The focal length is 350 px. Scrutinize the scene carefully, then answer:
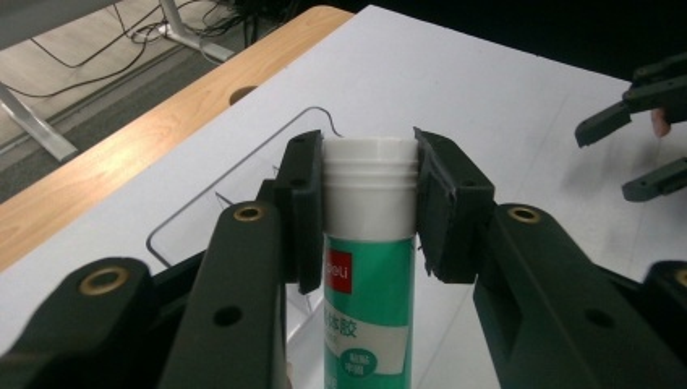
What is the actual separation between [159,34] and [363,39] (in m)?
1.59

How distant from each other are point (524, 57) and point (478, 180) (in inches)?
17.65

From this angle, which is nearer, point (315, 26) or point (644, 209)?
point (644, 209)

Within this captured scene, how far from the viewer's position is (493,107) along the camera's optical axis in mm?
382

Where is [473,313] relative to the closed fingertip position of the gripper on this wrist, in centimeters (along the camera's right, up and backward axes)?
(8.7, -8.8, -13.8)

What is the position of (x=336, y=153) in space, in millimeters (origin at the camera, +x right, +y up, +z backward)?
(-2, 11, -95)

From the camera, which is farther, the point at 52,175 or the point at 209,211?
the point at 52,175

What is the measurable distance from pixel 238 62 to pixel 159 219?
268mm

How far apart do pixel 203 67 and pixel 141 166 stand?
133.1 centimetres

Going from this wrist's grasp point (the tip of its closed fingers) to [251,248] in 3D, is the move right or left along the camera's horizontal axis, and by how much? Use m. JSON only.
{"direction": "left", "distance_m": 0.022}

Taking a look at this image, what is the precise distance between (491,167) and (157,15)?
2.05m

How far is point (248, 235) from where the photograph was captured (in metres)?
0.07

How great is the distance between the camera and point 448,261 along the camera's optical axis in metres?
0.08

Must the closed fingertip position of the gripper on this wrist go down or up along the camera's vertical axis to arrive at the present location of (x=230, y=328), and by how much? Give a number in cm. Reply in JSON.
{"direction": "down", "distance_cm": 2.4}

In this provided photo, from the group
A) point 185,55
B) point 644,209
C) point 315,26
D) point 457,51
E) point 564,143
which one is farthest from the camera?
point 185,55

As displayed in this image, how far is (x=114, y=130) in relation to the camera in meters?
1.28

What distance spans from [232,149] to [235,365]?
325 mm

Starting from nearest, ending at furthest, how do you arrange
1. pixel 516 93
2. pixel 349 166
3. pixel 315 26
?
pixel 349 166 → pixel 516 93 → pixel 315 26

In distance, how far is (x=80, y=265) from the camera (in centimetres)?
27.5

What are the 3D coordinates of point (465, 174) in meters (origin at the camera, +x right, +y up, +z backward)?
(0.028, 0.005, -0.081)

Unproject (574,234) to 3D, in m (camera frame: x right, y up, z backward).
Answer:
(0.187, -0.032, -0.284)

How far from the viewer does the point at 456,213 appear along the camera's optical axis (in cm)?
7.7

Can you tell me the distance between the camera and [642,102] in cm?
26.9

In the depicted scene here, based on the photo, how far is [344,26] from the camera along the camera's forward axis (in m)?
0.49

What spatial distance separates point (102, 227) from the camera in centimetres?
29.7

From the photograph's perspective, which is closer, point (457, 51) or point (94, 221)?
point (94, 221)

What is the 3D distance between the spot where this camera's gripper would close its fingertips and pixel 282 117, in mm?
288
